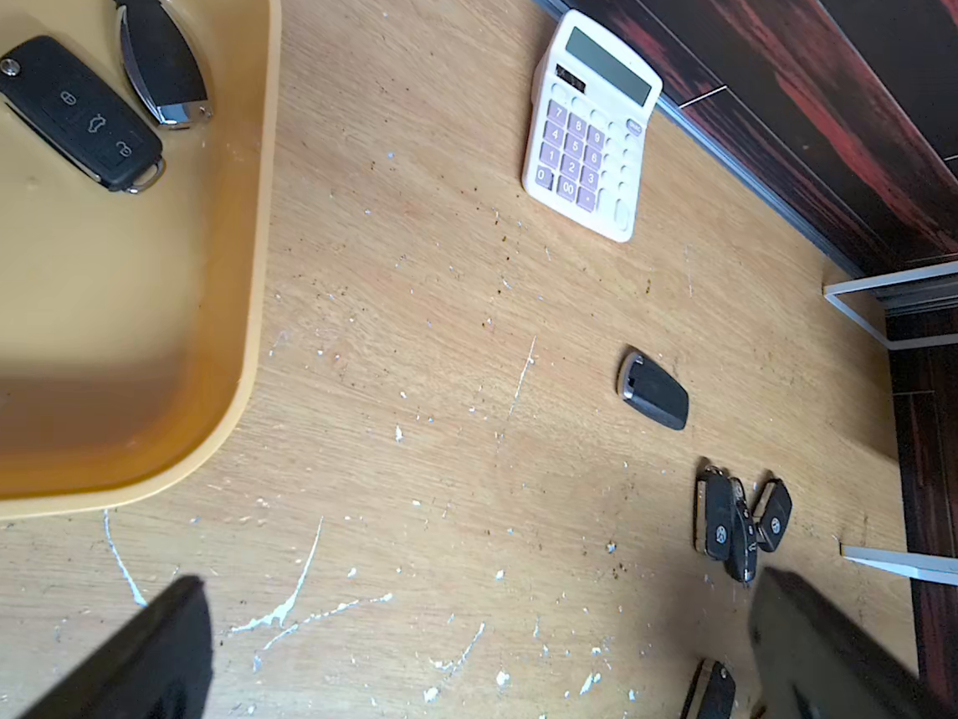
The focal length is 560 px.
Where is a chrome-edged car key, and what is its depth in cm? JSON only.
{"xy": [162, 68], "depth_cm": 27.7}
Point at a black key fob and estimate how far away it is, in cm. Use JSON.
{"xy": [73, 110], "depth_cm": 24.9}
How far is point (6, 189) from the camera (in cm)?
24.1
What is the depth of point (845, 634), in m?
0.078
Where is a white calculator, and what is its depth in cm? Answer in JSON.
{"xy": [597, 89], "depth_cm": 47.3}
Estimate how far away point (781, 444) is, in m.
0.593
